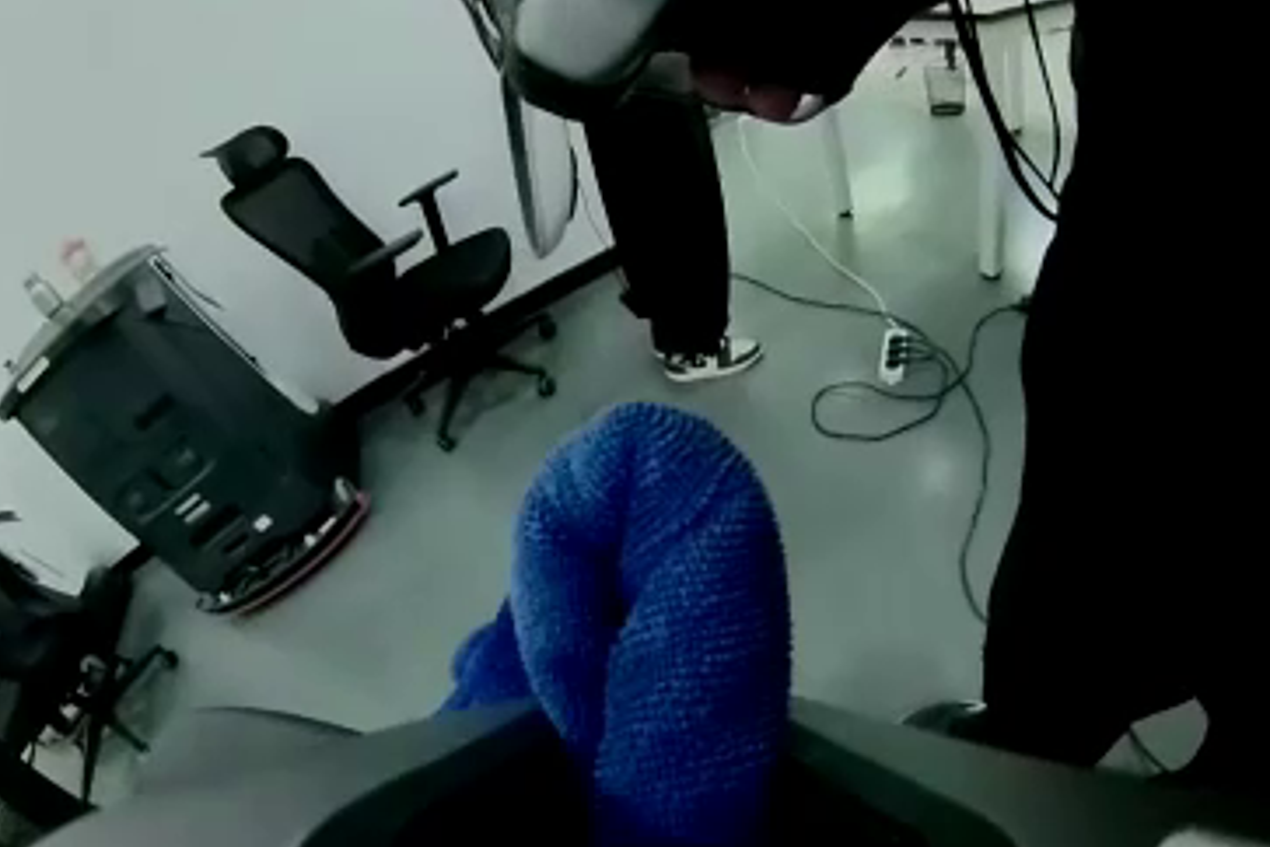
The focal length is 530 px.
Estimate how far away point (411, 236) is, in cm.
128.2
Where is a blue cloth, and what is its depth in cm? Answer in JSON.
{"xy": [648, 617], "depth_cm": 8.7}
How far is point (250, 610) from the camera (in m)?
1.50
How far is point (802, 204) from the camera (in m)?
2.02
